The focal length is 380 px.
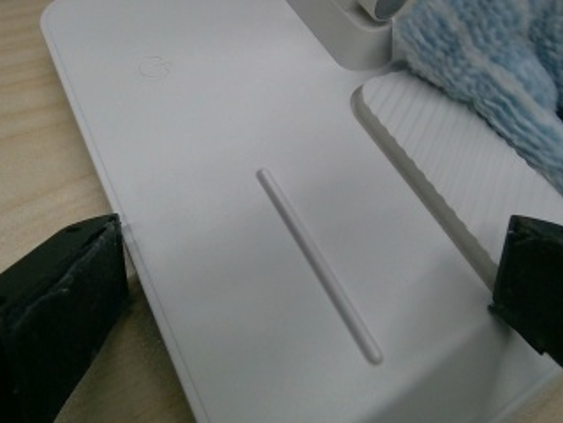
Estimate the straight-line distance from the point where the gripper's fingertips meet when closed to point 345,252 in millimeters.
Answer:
22

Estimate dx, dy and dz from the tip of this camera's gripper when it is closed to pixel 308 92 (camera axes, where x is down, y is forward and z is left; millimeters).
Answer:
(-44, 4, 0)

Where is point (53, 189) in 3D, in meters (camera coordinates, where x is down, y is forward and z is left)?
(-0.006, 0.109, 0.066)

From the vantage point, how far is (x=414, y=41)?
0.12 meters

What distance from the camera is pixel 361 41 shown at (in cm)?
12.9

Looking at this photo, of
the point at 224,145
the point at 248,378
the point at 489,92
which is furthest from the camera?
the point at 489,92

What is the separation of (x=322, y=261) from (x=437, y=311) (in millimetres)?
29

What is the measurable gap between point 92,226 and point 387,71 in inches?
4.42

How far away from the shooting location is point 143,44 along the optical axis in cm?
11.3

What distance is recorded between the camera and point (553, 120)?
4.33 inches

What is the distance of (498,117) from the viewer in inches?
4.55

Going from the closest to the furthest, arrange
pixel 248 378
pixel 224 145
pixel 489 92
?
pixel 248 378
pixel 224 145
pixel 489 92

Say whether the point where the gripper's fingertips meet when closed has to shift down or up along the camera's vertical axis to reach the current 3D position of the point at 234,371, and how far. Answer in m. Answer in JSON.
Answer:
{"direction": "down", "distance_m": 0.025}

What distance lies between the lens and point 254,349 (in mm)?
81

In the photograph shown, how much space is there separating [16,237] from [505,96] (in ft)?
0.49

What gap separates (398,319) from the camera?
8.8 cm

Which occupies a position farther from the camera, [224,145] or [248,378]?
[224,145]

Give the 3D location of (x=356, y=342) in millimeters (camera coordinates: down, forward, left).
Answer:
(29, 84, -16)

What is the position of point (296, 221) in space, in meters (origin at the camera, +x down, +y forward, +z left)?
(0.002, 0.095, -0.004)

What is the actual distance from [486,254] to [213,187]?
70 millimetres

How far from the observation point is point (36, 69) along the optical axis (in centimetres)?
13.0

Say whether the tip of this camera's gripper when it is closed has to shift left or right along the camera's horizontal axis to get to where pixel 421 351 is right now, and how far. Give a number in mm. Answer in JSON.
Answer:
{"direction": "right", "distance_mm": 23}

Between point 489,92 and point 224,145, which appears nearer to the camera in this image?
point 224,145

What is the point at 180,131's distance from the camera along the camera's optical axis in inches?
3.98

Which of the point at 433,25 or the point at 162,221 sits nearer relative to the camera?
the point at 162,221

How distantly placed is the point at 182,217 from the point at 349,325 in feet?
0.15

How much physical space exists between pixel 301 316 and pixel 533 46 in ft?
0.37
